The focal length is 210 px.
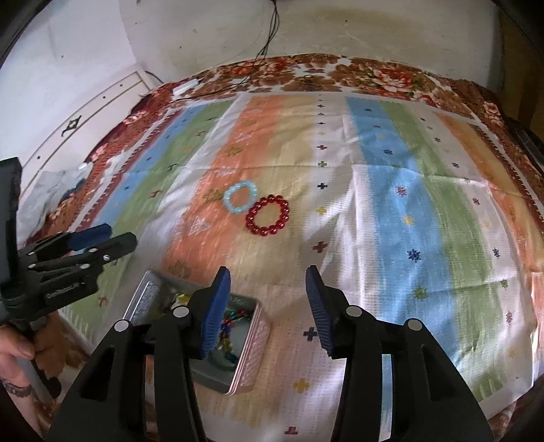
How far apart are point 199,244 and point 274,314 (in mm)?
154

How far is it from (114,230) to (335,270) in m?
0.42

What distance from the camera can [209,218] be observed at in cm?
32.9

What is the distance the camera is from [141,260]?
28.9 centimetres

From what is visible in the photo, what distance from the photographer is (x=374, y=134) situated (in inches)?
16.27

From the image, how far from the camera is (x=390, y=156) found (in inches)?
13.97

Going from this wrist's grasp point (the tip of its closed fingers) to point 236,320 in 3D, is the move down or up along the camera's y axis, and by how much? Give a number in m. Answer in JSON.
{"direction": "down", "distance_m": 0.075}

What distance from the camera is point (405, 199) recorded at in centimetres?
29.1

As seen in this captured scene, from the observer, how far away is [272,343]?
0.647ft

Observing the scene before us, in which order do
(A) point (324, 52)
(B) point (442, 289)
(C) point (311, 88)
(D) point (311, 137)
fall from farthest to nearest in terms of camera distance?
(A) point (324, 52), (C) point (311, 88), (D) point (311, 137), (B) point (442, 289)

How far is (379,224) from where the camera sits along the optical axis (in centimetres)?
27.4

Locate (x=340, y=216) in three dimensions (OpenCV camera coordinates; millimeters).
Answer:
(100, -9, 291)

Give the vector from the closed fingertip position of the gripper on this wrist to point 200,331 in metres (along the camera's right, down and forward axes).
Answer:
(-0.027, 0.003, -0.064)

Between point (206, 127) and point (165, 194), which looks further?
point (206, 127)

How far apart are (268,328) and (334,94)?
70.4 cm

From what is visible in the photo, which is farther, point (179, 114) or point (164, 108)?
point (164, 108)

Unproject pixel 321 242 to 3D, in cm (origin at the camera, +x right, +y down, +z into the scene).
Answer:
(6.7, 2.6, 27.2)

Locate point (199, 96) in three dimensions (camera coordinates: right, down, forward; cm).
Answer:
(-31.5, -55.5, 76.2)

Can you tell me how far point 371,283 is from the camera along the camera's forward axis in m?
0.22

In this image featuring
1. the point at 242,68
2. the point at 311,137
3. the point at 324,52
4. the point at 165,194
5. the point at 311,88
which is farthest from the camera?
the point at 242,68

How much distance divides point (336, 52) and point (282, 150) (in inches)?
29.85

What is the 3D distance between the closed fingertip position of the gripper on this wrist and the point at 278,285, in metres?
0.12

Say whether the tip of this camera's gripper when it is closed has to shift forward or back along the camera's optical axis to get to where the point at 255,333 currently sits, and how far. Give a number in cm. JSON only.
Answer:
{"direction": "forward", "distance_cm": 3.0}

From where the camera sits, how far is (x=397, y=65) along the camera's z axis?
0.61m

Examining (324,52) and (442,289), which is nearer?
(442,289)

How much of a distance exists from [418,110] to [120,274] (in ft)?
2.97

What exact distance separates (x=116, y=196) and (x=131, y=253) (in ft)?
0.77
